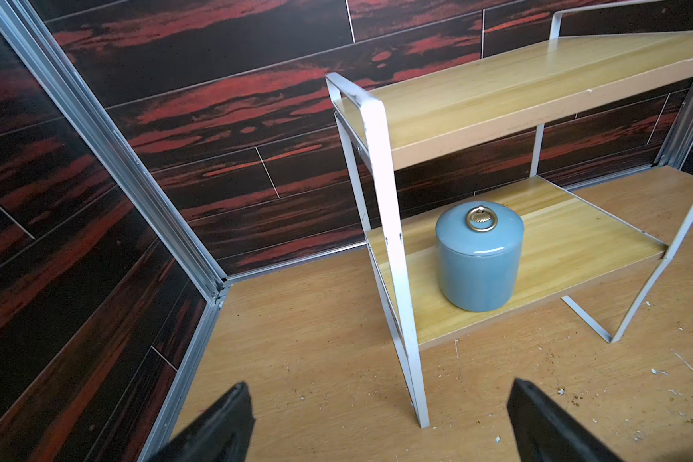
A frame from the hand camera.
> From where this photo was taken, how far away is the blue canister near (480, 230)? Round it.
22 cm
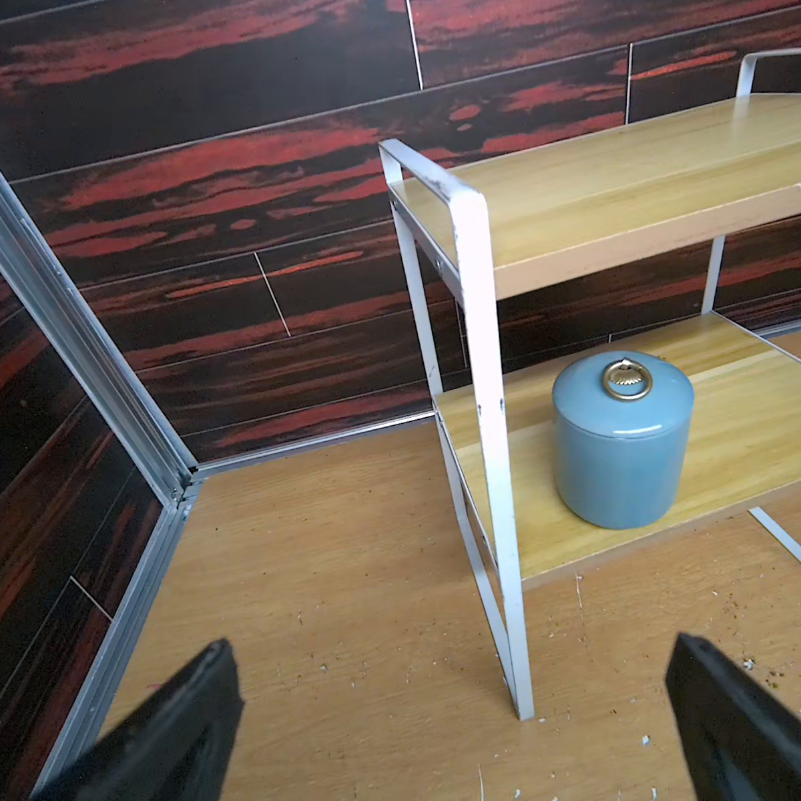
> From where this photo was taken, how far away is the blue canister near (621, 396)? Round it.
23 cm
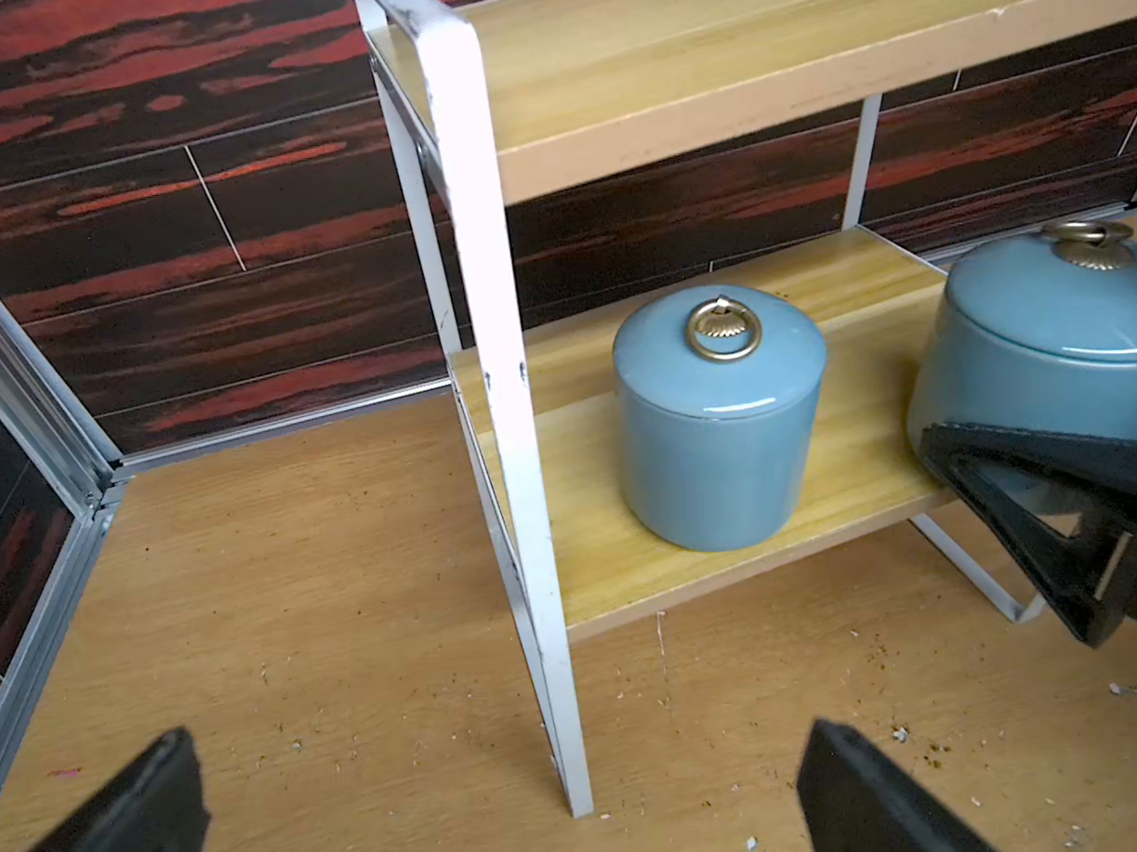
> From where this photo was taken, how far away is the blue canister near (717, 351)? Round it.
21 cm
